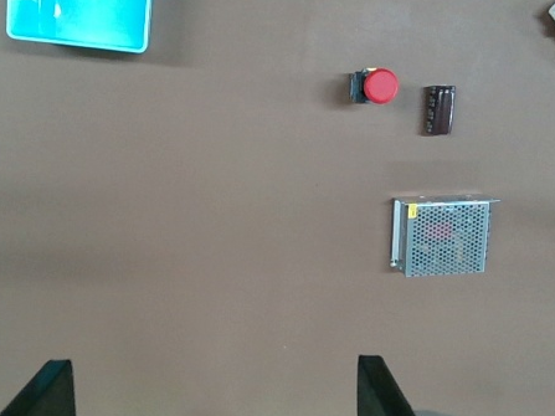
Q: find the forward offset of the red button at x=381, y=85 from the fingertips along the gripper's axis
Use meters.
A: 0.380 meters
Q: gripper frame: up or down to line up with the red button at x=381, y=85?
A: up
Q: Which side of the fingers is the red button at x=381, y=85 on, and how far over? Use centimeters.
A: 15.7 centimeters to the right
